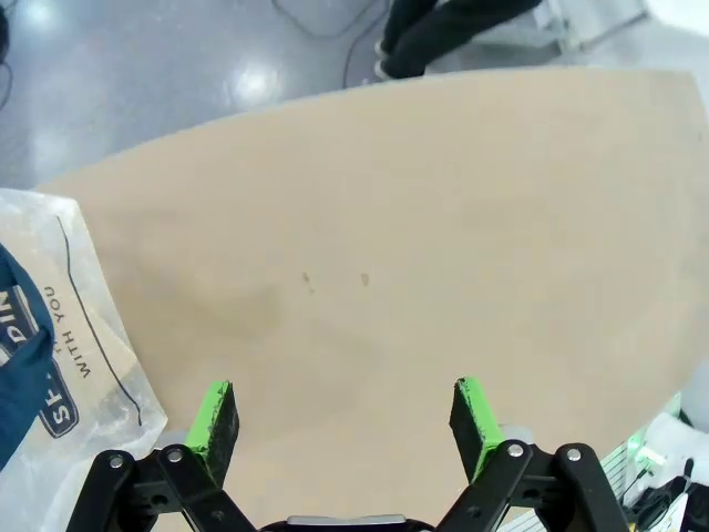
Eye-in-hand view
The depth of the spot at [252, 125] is 36 cm.
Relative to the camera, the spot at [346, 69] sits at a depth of 124 cm.
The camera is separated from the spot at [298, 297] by 38 cm.
